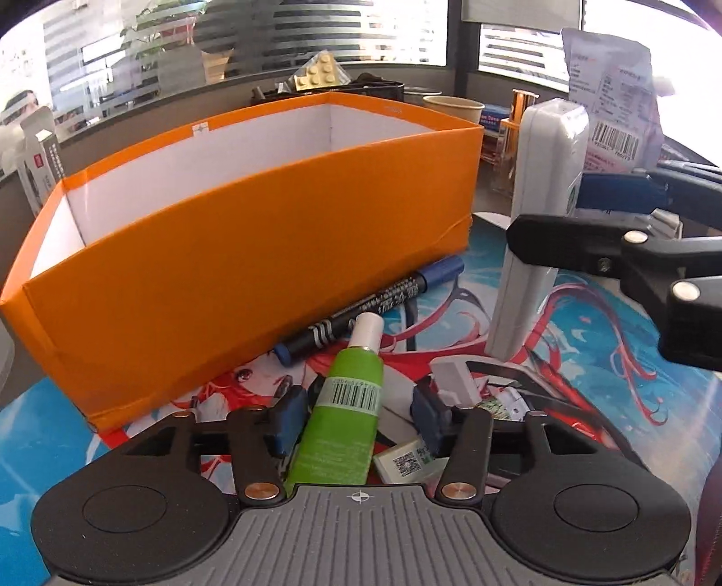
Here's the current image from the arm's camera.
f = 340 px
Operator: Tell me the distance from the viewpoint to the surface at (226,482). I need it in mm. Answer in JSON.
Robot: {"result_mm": 136}
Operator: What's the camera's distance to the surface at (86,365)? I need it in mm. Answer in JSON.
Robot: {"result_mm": 114}
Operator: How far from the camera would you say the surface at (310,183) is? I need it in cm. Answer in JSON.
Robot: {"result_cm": 14.3}
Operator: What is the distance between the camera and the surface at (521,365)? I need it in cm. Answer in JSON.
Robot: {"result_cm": 18.3}
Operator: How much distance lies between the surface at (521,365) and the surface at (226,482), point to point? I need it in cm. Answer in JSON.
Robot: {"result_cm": 17.3}
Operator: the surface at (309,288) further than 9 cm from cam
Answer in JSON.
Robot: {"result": true}
